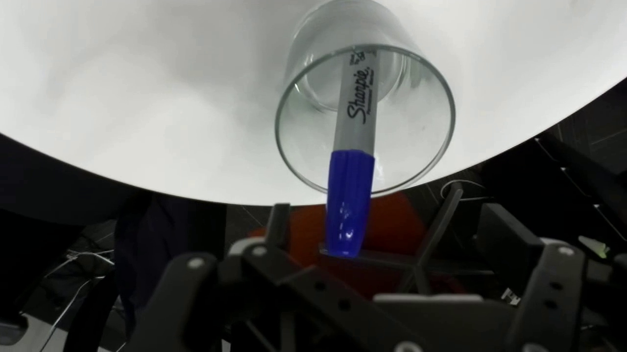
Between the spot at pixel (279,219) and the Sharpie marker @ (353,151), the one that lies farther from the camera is the Sharpie marker @ (353,151).
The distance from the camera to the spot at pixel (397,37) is 16.0 cm.
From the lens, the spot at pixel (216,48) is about 23.0 cm away.
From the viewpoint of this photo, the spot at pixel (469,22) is 22.4 cm away.
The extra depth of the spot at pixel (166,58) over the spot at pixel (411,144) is 3.8 cm.
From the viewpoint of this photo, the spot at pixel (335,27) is 18.3 cm away.
